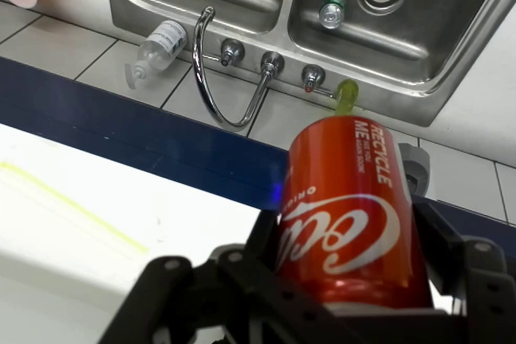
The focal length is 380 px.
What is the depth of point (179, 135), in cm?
33.1
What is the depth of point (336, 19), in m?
0.847
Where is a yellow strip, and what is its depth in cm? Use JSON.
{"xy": [6, 165], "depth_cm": 33.2}
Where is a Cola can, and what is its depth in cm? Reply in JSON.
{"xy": [348, 243], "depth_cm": 13.0}
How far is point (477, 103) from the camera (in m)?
0.884
